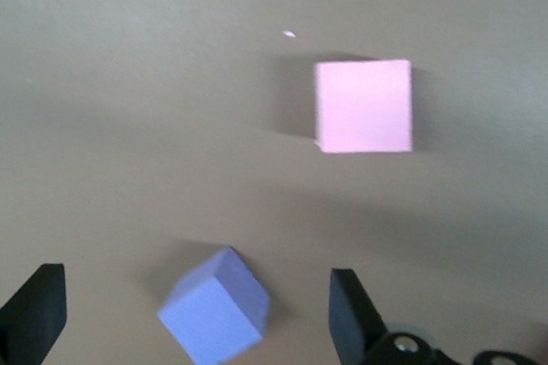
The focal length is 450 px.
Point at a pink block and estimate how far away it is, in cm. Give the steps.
Position in the image: (363, 98)
Opposite edges: (318, 107), (410, 105)
Span in the image = sqrt((410 - 318)^2 + (107 - 105)^2) = 92 px
Physical span: about 6.1 cm
Distance from the camera = focal length * physical span / span in the image = 450 * 6.1 / 92 = 29.8 cm
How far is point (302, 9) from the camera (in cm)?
36.1
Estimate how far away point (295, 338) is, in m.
0.396
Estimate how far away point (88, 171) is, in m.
0.407
